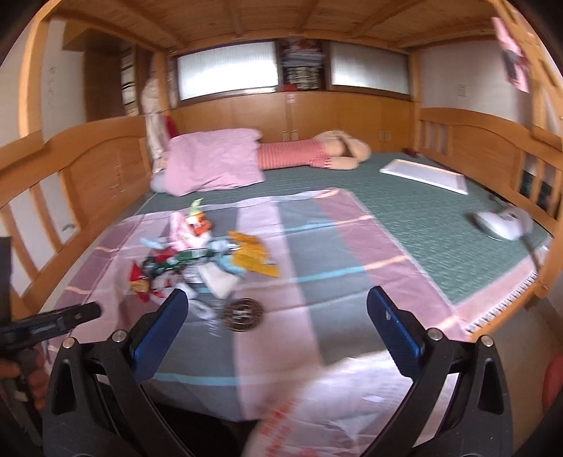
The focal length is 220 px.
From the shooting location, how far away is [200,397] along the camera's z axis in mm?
235

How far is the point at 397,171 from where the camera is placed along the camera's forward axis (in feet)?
3.442

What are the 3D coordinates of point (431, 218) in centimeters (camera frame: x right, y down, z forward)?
(52.5, -3.5, 61.3)

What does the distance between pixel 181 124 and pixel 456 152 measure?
1.938 meters

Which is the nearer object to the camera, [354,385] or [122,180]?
[354,385]

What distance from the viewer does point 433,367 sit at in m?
0.046

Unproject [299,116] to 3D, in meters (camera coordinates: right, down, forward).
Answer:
(0.148, -0.794, 1.386)

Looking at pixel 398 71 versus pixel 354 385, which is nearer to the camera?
pixel 354 385

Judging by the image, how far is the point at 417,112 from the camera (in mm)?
1320

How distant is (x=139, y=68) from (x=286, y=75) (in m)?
1.206

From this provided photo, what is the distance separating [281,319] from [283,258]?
17.1 cm

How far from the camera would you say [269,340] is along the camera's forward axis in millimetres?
322

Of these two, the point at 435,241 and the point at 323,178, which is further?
the point at 323,178

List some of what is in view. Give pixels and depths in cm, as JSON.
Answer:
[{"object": "white flat board", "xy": [424, 175], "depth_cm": 100.2}, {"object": "striped plush toy", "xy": [317, 152], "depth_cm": 116.2}, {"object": "white plastic bag", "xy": [352, 404], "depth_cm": 20.1}, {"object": "green mattress", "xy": [405, 210], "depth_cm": 66.9}, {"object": "pink pillow", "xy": [211, 165], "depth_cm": 98.4}]

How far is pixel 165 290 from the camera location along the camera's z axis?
14.22 inches

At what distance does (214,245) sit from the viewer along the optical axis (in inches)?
18.86

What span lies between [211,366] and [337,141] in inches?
48.11

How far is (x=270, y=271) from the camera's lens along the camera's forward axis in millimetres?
444
